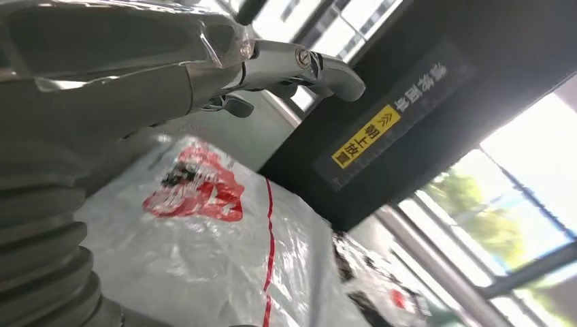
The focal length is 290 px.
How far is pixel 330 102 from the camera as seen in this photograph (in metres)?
0.34
